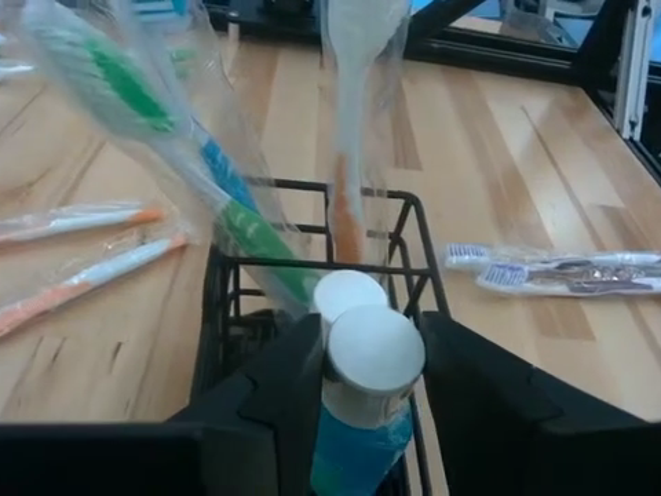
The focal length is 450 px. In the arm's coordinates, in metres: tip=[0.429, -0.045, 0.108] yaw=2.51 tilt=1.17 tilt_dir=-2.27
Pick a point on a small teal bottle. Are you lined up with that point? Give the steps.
Small teal bottle: at (376, 356)
Spot straight below the gripper: (375, 329)
Error right in the image ≈ -0.002 m
Error up in the image ≈ -0.013 m
Image right, in the arm's axes = (cos(yaw), sin(yaw)) = (cos(2.51), sin(2.51)) = (-0.807, 0.590)
Image up, in the arm's axes = (-sin(yaw), cos(yaw)) = (-0.590, -0.807)
Move = error right * image right + error up * image up = -0.002 * (-0.807, 0.590) + (-0.013) * (-0.590, -0.807) = (0.009, 0.009) m
New position = tip + move = (0.429, -0.045) + (0.009, 0.009) = (0.438, -0.036) m
Distance to move = sqrt(0.009^2 + 0.009^2) = 0.013 m
Lined up (within 0.02 m)? 0.013 < 0.02, so yes
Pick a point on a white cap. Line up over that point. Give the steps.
White cap: at (349, 290)
Spot straight below the gripper: (375, 329)
Error right in the image ≈ -0.006 m
Error up in the image ≈ 0.009 m
Image right, in the arm's axes = (cos(yaw), sin(yaw)) = (cos(2.51), sin(2.51)) = (-0.807, 0.590)
Image up, in the arm's axes = (-sin(yaw), cos(yaw)) = (-0.590, -0.807)
Move = error right * image right + error up * image up = -0.006 * (-0.807, 0.590) + 0.009 * (-0.590, -0.807) = (0.000, -0.011) m
New position = tip + move = (0.429, -0.045) + (0.000, -0.011) = (0.429, -0.056) m
Distance to move = sqrt(0.000^2 + (-0.011)^2) = 0.011 m
Lined up before the move (within 0.02 m)? 0.011 < 0.02, so yes
